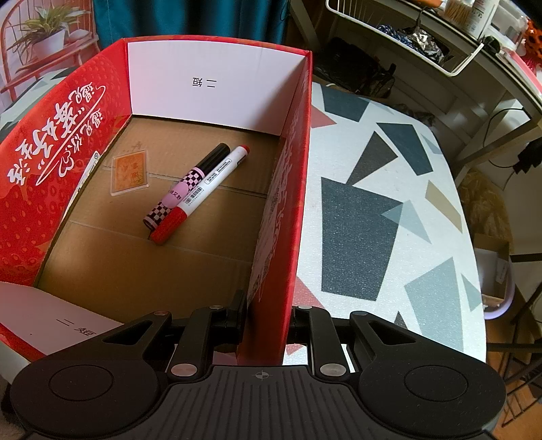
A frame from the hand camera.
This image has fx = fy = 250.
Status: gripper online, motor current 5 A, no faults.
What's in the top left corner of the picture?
It's a potted plant with green leaves.
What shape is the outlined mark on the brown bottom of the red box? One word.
Square
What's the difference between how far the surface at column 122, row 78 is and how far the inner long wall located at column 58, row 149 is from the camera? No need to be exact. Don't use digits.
six centimetres
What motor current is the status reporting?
5 A
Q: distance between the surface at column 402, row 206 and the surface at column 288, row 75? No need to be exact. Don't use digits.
twenty-two centimetres
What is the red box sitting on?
The red box is on a table covered with a white cloth patterned with geometric shapes.
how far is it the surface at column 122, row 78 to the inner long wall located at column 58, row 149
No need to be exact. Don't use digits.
twelve centimetres
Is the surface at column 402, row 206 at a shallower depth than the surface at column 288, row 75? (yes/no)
no
